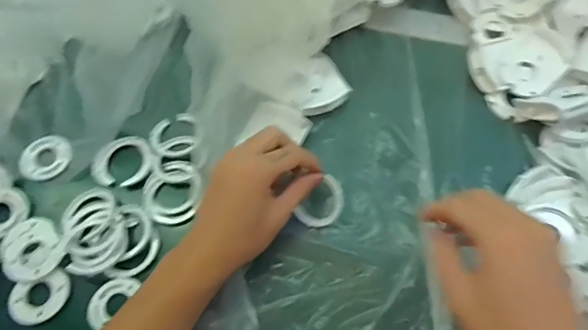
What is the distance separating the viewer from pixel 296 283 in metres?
0.377

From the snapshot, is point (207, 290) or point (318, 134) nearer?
point (207, 290)

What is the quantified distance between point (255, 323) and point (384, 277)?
11.3 cm

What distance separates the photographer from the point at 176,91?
482 millimetres

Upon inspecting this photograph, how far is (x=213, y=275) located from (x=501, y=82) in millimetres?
337

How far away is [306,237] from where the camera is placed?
1.313 ft

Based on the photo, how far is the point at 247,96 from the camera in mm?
434

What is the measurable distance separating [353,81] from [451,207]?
0.724ft

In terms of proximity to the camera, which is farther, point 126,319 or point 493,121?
point 493,121

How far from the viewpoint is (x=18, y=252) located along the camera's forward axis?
40.7 centimetres

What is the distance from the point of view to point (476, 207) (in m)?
0.268

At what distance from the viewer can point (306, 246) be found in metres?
0.394

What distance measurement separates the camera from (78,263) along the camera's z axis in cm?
39.1

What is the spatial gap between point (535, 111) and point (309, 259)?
0.259 meters

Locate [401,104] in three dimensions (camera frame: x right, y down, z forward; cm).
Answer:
(11.2, -6.2, 43.9)

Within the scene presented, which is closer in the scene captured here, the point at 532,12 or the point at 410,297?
the point at 410,297

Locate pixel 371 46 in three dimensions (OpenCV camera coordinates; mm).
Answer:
(88, -133, 478)

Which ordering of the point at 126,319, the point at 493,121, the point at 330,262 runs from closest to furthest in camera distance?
the point at 126,319
the point at 330,262
the point at 493,121

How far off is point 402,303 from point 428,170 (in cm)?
12.3

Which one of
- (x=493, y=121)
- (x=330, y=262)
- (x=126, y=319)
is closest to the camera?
(x=126, y=319)

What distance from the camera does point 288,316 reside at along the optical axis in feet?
1.193

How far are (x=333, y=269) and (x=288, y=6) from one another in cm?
26.0

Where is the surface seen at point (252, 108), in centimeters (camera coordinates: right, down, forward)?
(-4.0, -5.7, 44.1)
